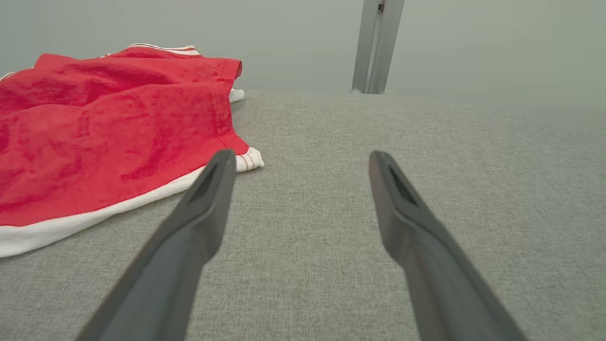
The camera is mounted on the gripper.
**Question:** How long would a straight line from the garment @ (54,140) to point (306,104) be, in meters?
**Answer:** Approximately 0.263 m.

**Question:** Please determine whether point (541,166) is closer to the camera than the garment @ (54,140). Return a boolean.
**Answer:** False

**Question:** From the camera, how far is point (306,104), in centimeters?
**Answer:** It's about 41.0 cm away.

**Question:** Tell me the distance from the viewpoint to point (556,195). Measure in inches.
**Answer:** 11.2 in or so.

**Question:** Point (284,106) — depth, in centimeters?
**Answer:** Estimated at 39.7 cm.

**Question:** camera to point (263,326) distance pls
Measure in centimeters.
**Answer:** Approximately 19.1 cm.

